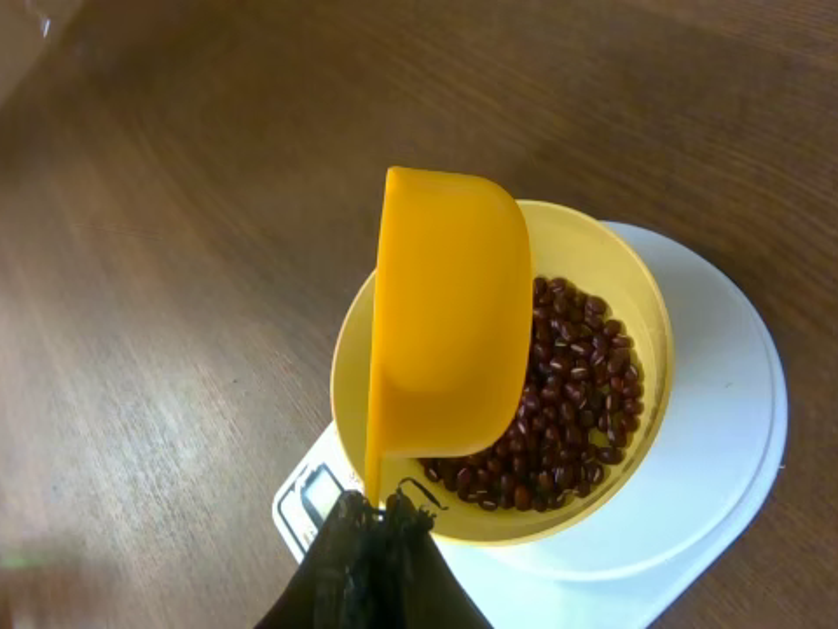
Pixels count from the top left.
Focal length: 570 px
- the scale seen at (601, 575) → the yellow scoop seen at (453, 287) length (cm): 14.7
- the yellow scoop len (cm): 5.5
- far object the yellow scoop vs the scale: scale
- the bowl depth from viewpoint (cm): 20.5
